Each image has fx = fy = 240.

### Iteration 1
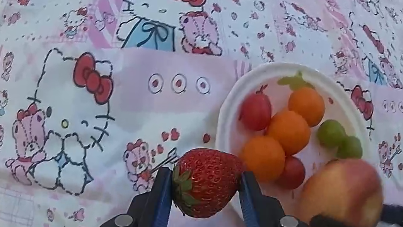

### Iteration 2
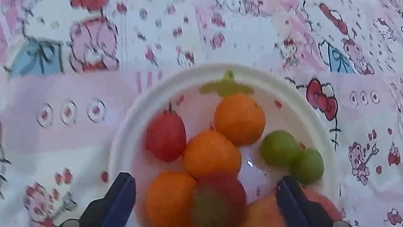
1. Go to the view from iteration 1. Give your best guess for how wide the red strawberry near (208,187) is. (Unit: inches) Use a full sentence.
Side to side, the width of the red strawberry near (208,187) is about 1.3 inches.
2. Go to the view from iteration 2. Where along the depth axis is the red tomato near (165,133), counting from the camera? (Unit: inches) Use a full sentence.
The distance from the camera to the red tomato near (165,133) comes out to 6.6 inches.
